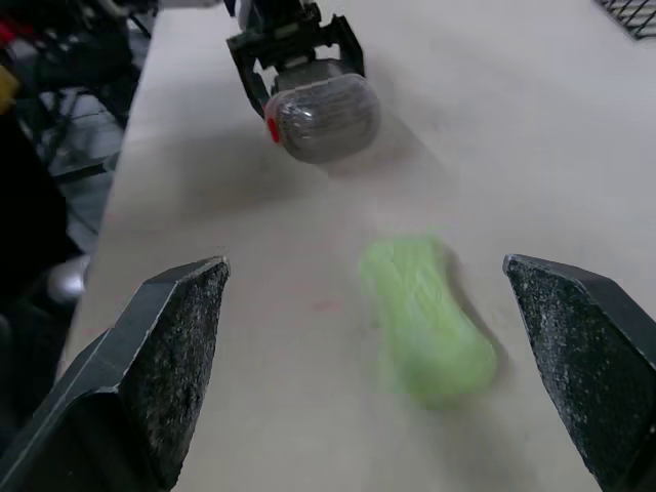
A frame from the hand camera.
Input: The spot at [125, 161] vs the spot at [379, 352]: is the first one nearer the camera?
Output: no
Input: Is the spot at [429, 403] nearer than 0.3 m to the camera or not?
Output: yes
Input: How far from the camera would you say the spot at [547, 279] is? Use a full sentence.
Output: The spot at [547, 279] sits 0.08 m from the camera.
